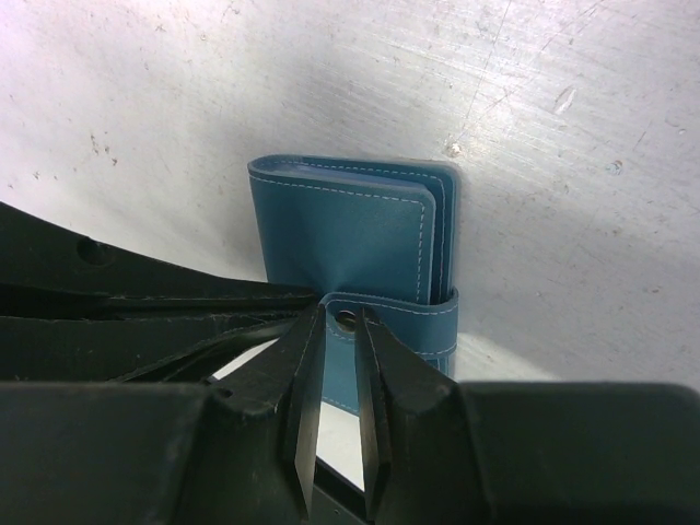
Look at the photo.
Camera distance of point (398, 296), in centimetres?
It's about 14.6 cm away.

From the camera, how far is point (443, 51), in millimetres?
Around 119 mm.

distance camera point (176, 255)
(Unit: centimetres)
23.4 cm, roughly.

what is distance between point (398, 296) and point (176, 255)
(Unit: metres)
Roughly 0.142 m in a straight line.

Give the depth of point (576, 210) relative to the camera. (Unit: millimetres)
Close to 118 mm.

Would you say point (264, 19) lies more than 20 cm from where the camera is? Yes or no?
No.

